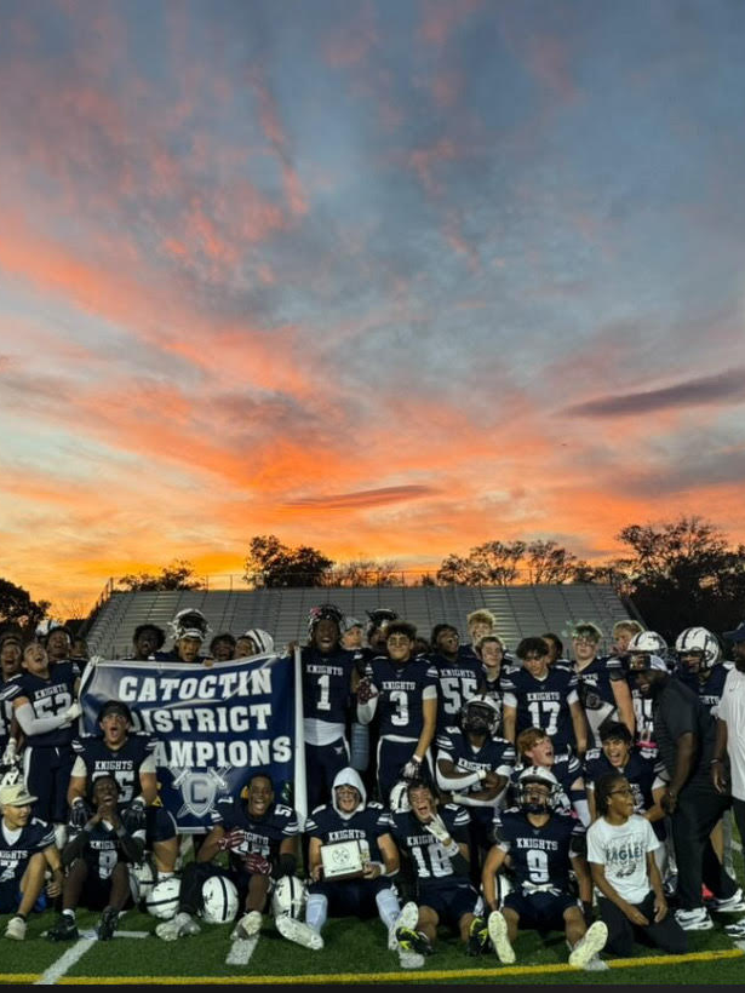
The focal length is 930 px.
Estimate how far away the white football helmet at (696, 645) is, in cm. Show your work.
Endpoints: (674, 647), (720, 647)
Real size ≈ 33.1 cm
Size in pixels = 720 - 674 = 46 px
Distance from the camera = focal length * real size / size in pixels = 930 * 33.1 / 46 = 669.2 cm
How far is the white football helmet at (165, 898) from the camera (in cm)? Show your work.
Endpoints: (164, 877), (164, 921)
Real size ≈ 32.0 cm
Size in pixels = 921 - 877 = 44 px
Distance from the camera = focal length * real size / size in pixels = 930 * 32.0 / 44 = 676.4 cm
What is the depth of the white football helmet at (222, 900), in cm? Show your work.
Endpoints: (220, 875), (220, 925)
Real size ≈ 35.7 cm
Size in pixels = 925 - 875 = 50 px
Distance from the camera = focal length * real size / size in pixels = 930 * 35.7 / 50 = 664.0 cm
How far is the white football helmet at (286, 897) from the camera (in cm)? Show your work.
Endpoints: (290, 875), (290, 918)
Real size ≈ 30.3 cm
Size in pixels = 918 - 875 = 43 px
Distance from the camera = focal length * real size / size in pixels = 930 * 30.3 / 43 = 655.3 cm
